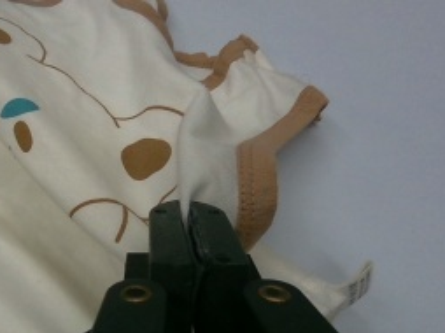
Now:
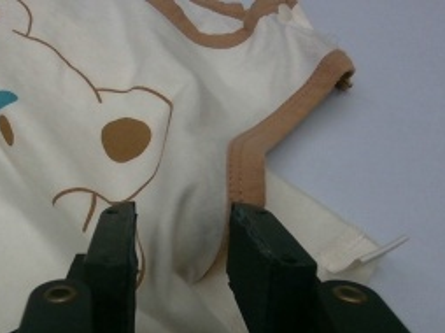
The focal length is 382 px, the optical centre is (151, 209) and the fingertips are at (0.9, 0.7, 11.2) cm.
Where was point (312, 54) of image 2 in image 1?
[289, 89]
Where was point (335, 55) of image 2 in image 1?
[310, 89]
